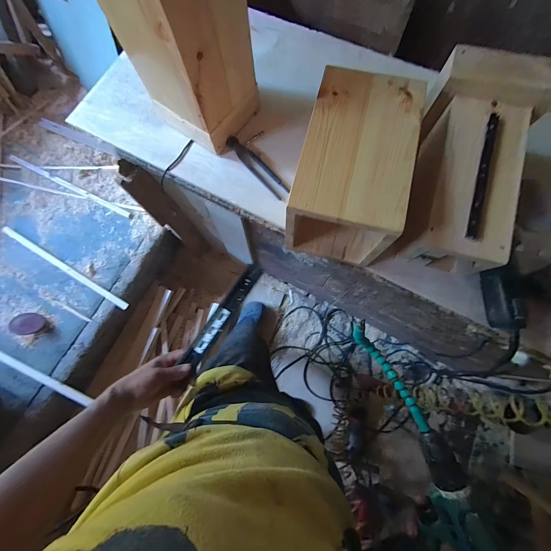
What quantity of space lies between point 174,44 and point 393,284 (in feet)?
2.07

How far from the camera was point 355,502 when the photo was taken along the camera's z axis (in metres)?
1.04

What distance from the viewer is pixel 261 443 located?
0.31m

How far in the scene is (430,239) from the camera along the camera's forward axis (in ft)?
1.53

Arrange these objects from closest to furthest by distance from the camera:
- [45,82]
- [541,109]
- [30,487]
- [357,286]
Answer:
[30,487] → [541,109] → [357,286] → [45,82]

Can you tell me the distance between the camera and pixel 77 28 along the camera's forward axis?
3.304ft

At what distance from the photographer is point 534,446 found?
117.8cm

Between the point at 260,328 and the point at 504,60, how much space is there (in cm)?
121.3

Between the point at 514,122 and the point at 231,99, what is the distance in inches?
22.72

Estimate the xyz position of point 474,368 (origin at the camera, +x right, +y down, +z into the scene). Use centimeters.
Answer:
(89.8, 42.1, 113.7)

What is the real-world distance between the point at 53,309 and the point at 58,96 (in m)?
1.07

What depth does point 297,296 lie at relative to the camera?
138.8 centimetres

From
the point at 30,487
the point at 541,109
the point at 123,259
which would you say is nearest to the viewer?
the point at 30,487

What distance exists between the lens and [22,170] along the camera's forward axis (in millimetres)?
1126

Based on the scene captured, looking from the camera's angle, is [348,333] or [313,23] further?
[348,333]

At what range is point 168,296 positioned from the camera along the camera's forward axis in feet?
3.87

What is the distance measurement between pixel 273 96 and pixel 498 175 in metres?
0.56

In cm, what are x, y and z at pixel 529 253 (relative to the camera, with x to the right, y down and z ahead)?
(58.9, -5.1, 58.5)

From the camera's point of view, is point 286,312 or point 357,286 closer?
point 357,286

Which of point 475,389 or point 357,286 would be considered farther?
point 475,389

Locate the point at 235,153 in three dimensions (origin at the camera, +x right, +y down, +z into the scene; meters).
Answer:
(-0.108, -0.331, 0.683)

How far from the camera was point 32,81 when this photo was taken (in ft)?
3.88

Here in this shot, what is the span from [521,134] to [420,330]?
75.3 centimetres
